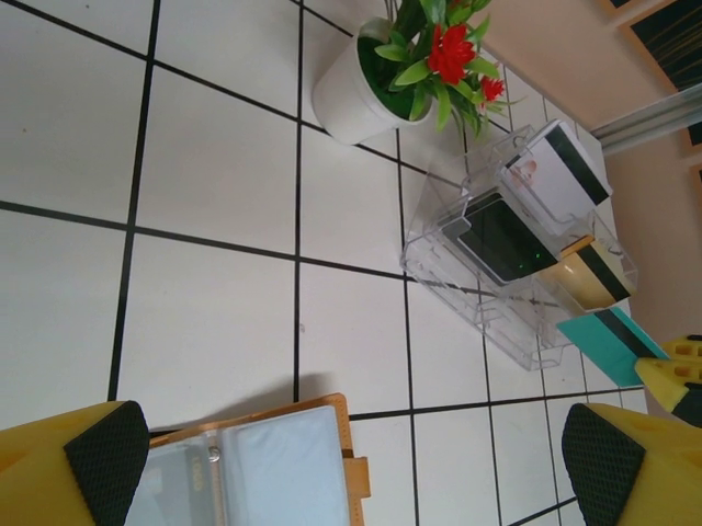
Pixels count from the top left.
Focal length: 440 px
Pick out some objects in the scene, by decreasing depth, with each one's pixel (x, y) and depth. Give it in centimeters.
clear acrylic card holder: [478, 238]; 33.3 cm
potted plant: [389, 75]; 26.9 cm
brown binder: [355, 469]; 24.5 cm

